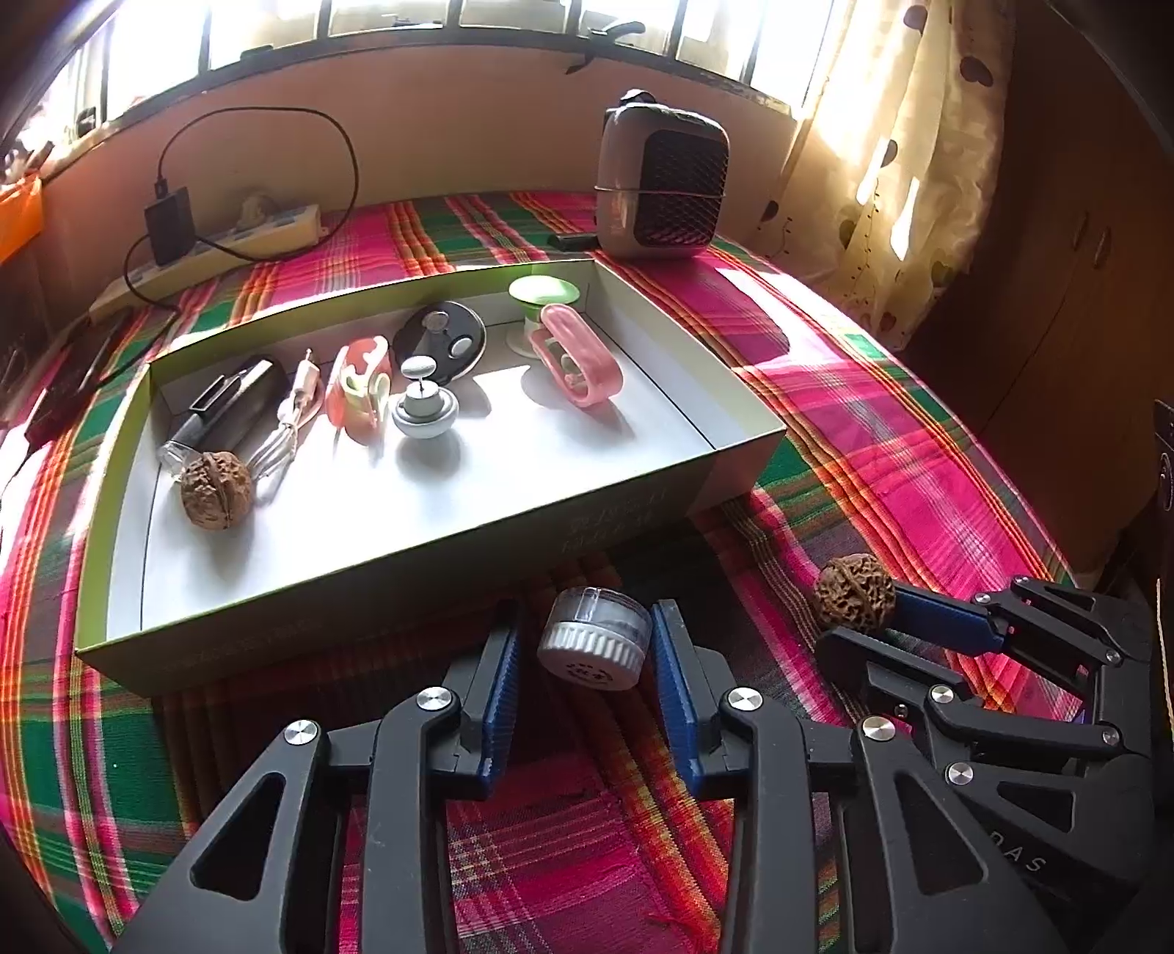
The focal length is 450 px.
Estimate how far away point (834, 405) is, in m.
0.239
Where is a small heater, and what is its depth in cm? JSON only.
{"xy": [662, 160], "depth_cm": 25.8}
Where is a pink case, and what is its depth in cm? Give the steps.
Location: (596, 379)
Edges: (549, 371), (598, 337)
Size in pixels = √((598 − 549)² + (371 − 337)²) = 60 px
Actual size ≈ 2.6 cm
Distance from the camera = focal length × actual size ÷ size in pixels = 450 × 2.6 ÷ 60 = 19.5 cm
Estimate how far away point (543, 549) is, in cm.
12.8
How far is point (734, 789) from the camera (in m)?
0.064
